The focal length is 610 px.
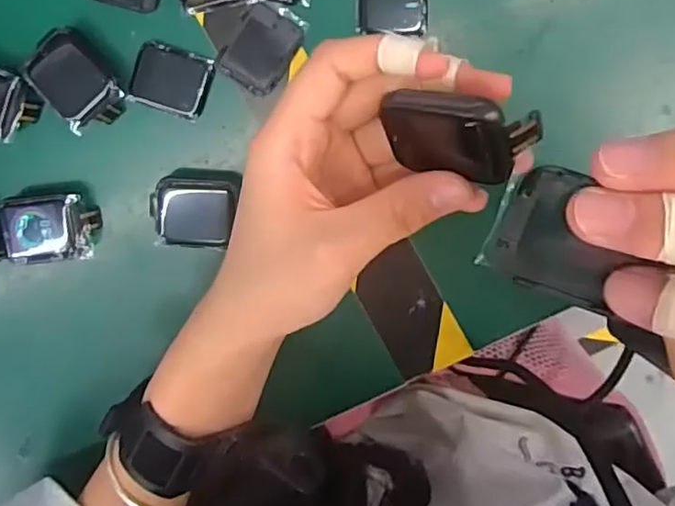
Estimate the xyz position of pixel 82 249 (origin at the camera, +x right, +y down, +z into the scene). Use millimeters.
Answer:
(-136, -3, 308)

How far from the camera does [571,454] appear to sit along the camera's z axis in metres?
0.356

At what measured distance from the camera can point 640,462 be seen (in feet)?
1.321

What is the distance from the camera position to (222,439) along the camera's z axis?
28.1cm

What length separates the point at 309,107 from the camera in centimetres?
21.3

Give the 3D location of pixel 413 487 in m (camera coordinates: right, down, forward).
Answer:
(0.038, 0.123, 0.359)

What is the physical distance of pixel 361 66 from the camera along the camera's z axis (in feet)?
0.691

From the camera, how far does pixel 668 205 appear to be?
0.143 meters

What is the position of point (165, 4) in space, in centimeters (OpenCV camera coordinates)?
(-8.7, -12.5, 28.0)

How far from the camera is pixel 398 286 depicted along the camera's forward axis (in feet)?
1.076

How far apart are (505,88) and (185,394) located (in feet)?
0.584

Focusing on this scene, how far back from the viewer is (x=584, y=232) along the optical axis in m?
0.153

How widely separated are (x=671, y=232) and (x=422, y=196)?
0.286ft

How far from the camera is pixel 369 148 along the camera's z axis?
243 millimetres

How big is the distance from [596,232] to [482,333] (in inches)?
7.51
